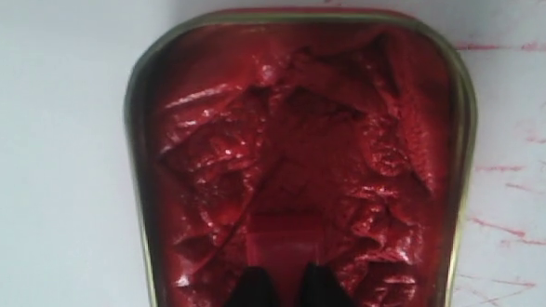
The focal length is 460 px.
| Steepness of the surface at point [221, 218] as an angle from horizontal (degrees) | 14 degrees |
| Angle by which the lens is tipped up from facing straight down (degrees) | 26 degrees |
